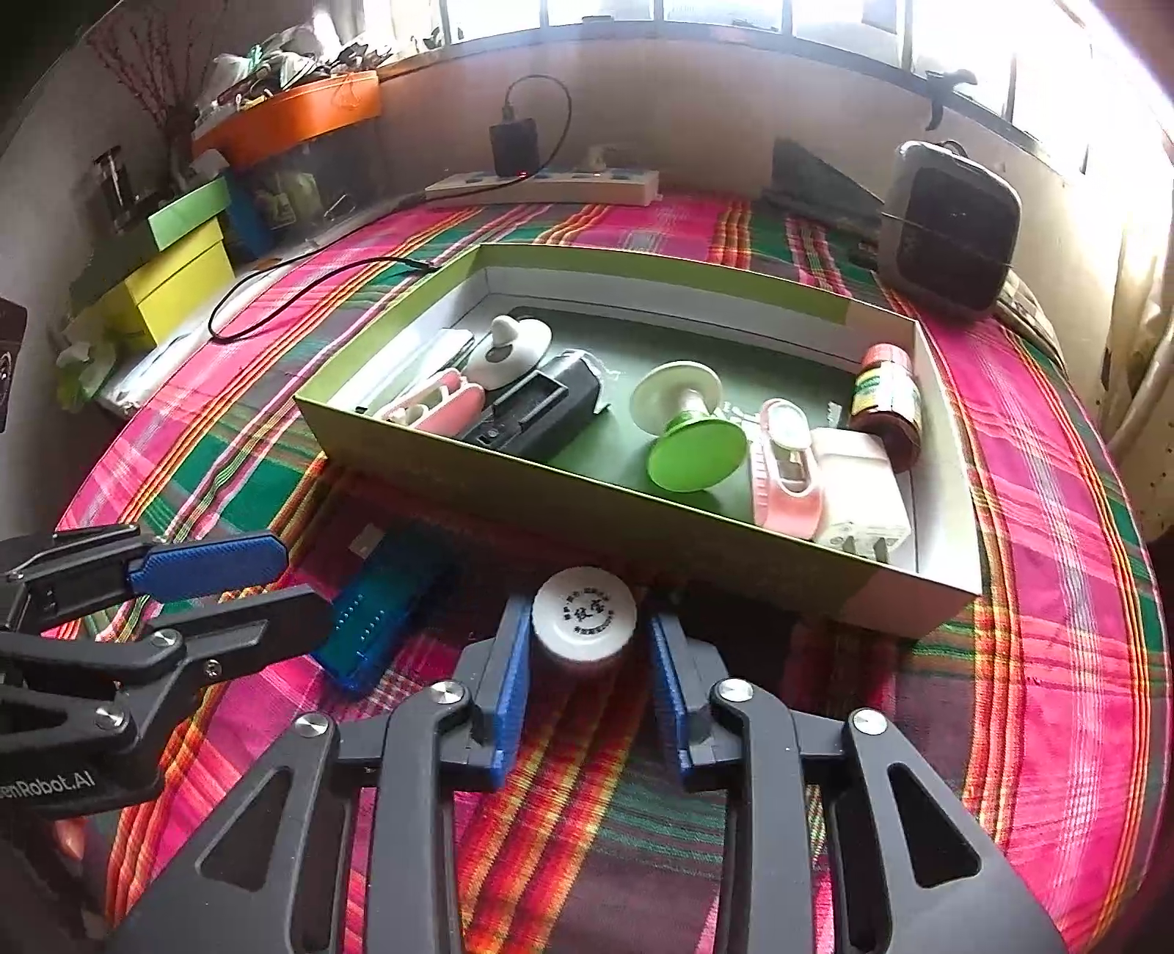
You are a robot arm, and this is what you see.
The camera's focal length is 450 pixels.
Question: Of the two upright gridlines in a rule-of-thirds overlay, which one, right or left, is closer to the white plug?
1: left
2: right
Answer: 2: right

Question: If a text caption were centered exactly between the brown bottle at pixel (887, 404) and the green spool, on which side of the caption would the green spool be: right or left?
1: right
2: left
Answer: 2: left

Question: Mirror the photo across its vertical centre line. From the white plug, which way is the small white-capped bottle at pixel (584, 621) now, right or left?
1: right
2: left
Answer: 1: right

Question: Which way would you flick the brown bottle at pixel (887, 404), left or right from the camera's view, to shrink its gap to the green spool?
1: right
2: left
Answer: 2: left

